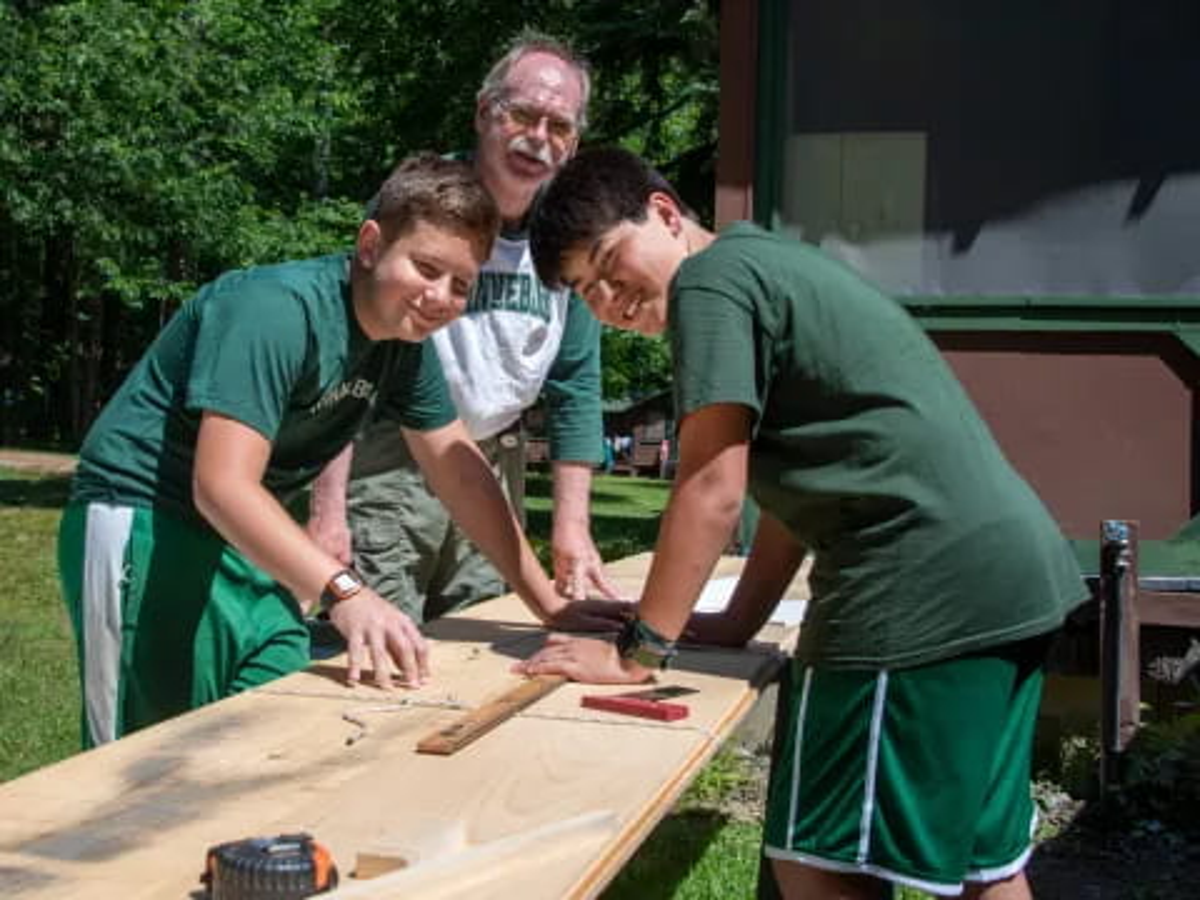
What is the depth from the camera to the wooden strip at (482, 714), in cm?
248.0
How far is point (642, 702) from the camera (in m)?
2.59
